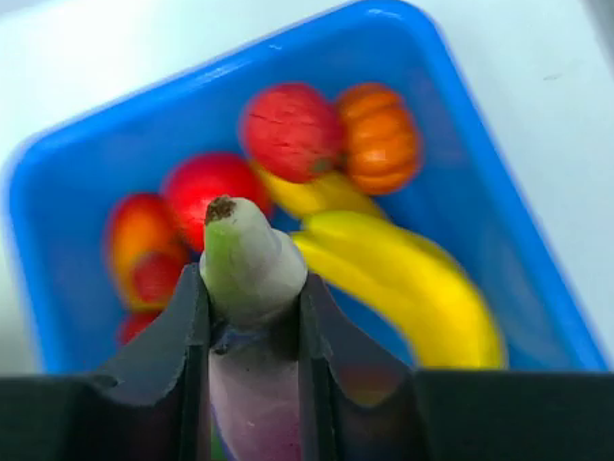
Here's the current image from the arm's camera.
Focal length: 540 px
As seen in the photo, which lies farther from the camera: the eggplant located at (260, 414) or the point at (387, 132)?
[A] the eggplant located at (260, 414) [B] the point at (387, 132)
Answer:
[B] the point at (387, 132)
I'm wondering how far the point at (127, 269) is from the eggplant located at (260, 414).
[A] 0.277m [B] 0.128m
Answer:
[A] 0.277m
What distance is the point at (127, 269) from the camera at?
[A] 0.389m [B] 0.785m
Answer:
[A] 0.389m
Tell me how far into the scene the point at (150, 246) sits, measured from the camera.
[A] 0.393m [B] 0.186m
Answer:
[A] 0.393m
Depth reading at the point at (418, 138)?
[A] 0.225m [B] 0.383m
Answer:
[B] 0.383m
